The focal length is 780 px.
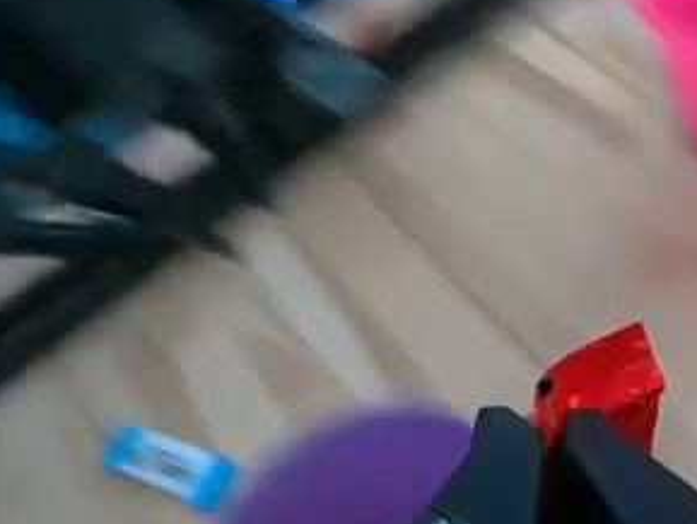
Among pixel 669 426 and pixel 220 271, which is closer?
pixel 669 426

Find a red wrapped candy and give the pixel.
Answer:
[599, 399]

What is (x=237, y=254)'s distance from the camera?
620 mm

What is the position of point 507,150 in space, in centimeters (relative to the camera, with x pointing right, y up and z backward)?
(11.6, 8.0, -56.2)

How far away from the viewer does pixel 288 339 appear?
54.0 cm

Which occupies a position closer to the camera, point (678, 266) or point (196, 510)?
point (678, 266)

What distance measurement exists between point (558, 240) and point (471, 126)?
14.3 cm

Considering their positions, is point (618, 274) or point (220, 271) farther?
point (220, 271)

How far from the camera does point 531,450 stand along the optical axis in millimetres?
86

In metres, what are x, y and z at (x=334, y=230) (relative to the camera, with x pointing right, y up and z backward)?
(-0.008, 0.022, -0.588)

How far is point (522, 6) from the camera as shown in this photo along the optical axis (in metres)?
0.667

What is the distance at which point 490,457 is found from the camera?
0.085 meters

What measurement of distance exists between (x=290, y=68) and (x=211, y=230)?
14.1 centimetres

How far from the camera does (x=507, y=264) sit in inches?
19.48

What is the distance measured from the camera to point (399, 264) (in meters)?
0.538

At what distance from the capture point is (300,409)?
497 mm

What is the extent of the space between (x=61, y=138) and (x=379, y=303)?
0.239 meters

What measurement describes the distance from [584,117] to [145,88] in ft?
1.057
